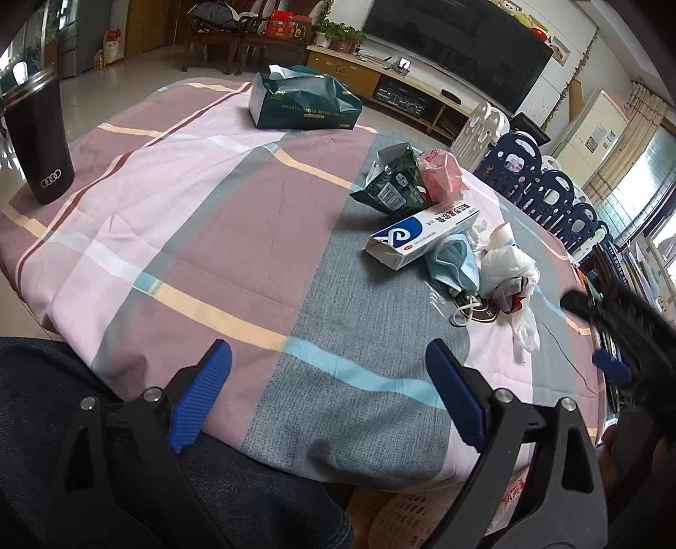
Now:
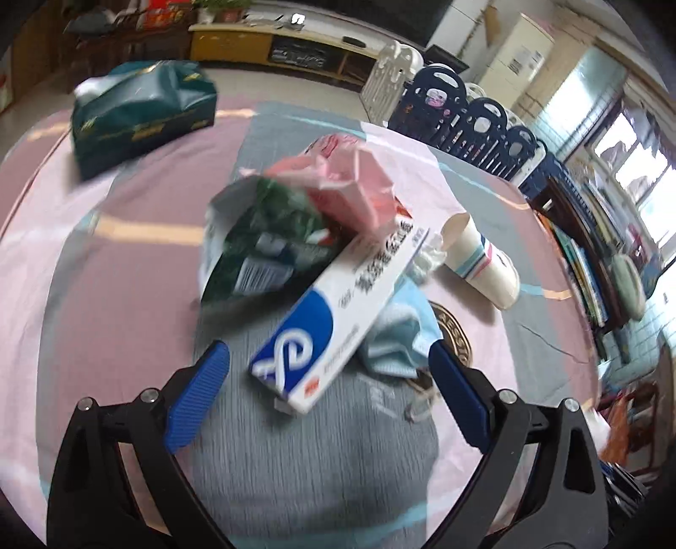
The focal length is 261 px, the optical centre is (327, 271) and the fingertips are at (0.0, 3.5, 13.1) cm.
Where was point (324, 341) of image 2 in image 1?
[416, 234]
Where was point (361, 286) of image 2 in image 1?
[439, 220]
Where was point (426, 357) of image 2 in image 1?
[469, 282]
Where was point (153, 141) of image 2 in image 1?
[312, 124]
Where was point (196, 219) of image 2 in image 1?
[342, 176]
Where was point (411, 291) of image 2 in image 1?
[464, 239]
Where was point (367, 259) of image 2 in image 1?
[443, 212]
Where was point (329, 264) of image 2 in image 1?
[423, 209]
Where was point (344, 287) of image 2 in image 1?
[429, 218]
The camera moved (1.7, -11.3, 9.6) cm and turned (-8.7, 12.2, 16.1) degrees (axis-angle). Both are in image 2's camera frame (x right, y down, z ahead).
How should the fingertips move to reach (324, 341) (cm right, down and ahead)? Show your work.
Match in image 1: (416, 234)
Lens distortion: small
Corrected for the turn = (416, 234) rotated by (8.7, -12.2, -16.1) degrees = (341, 180)
Parallax in y = 180 - 341 = -161 px
Pixels from centre = 180 - 271 = -91 px
Depth = (focal length × move down - pixels from centre × move ahead) / parallax = (261 × (-11.3) - (-91) × 9.6) / (-161) = (-2949.3 - (-873.6)) / (-161) = -2075.7 / (-161) = 12.9 cm
Right of the camera = (x - centre x) × depth / focal length = (324 - 327) × 12.9 / 261 = -0.1 cm
Down from the camera = (y - centre y) × depth / focal length = (341 - 271) × 12.9 / 261 = 3.5 cm
From the fingertips = (right, down, depth) - fingertips = (-0.1, 3.5, 12.9) - (0.0, 3.5, 13.1) = (-0.1, 0.0, -0.2) cm
Between the fingers? yes
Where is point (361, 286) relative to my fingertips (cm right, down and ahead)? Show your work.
Match in image 1: (439, 220)
Lens distortion: too large to triangulate
Depth ≈ 13.7 cm
Right of the camera = (x - centre x) × depth / focal length = (361 - 327) × 13.7 / 261 = 1.8 cm
Down from the camera = (y - centre y) × depth / focal length = (286 - 271) × 13.7 / 261 = 0.8 cm
From the fingertips = (right, down, depth) - fingertips = (1.8, 0.8, 13.7) - (0.0, 3.5, 13.1) = (1.8, -2.7, 0.6) cm
Between the fingers? no
